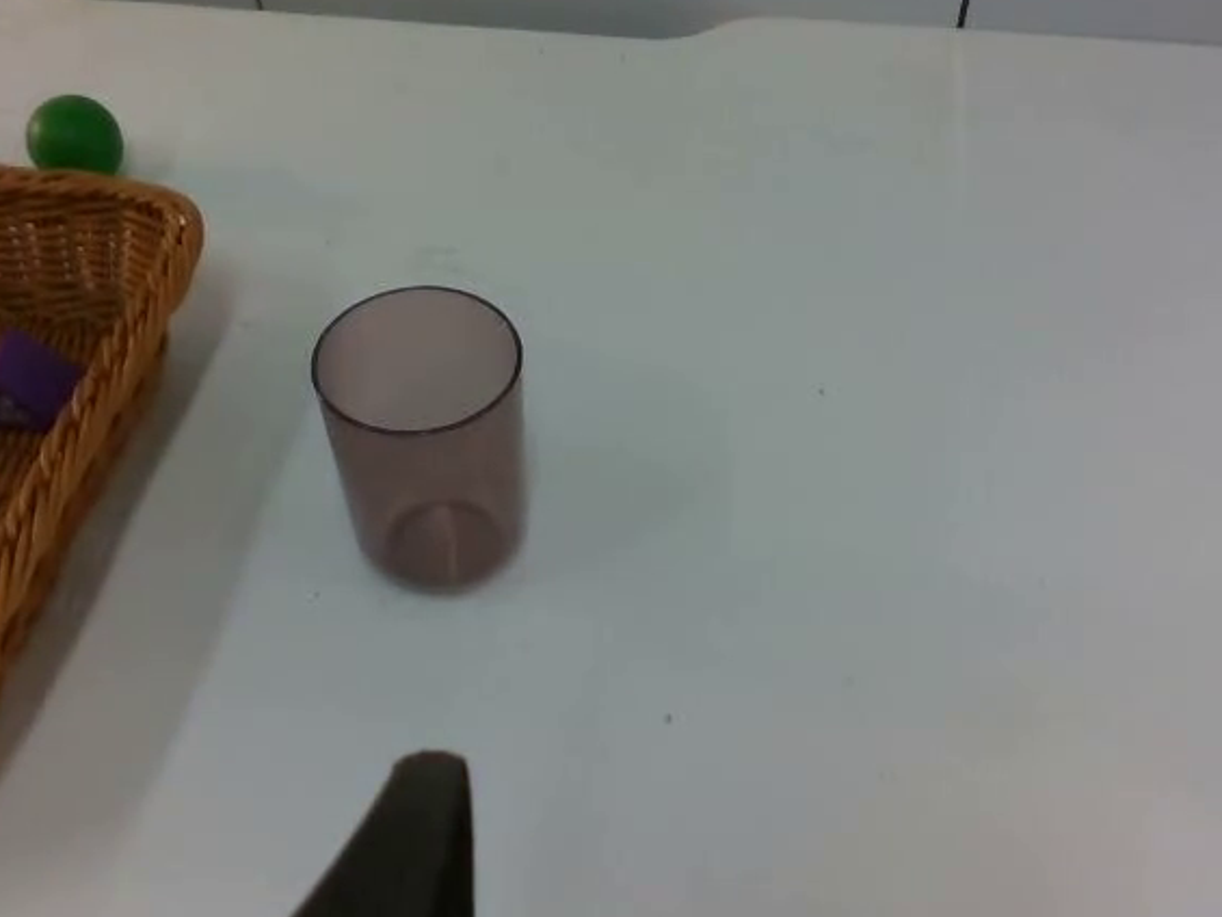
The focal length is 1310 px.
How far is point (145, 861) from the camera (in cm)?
41.9
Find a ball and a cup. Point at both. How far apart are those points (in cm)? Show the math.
Ball: pixel (70, 133), depth ≈ 63.0 cm
Cup: pixel (416, 366), depth ≈ 46.6 cm
Offset in the image plane ≈ 21.7 cm
Depth offset = 63.0 − 46.6 = 16.4 cm
Total distance = √(offset in the image plane² + depth offset²) = √(21.7² + 16.4²) = 27.2 cm
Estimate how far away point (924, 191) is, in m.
0.632
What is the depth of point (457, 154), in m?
0.665
